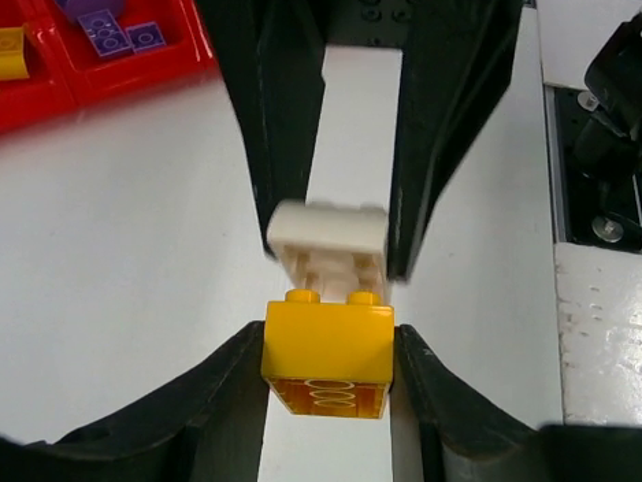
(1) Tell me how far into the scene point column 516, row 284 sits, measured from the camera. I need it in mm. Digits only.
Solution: 449
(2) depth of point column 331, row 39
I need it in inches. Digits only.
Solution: 7.3
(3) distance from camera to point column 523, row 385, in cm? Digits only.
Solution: 40.2
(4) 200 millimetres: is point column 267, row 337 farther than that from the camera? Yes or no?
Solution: no
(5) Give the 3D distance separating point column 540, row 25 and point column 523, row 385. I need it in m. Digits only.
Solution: 0.445
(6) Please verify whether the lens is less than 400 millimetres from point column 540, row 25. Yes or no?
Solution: no
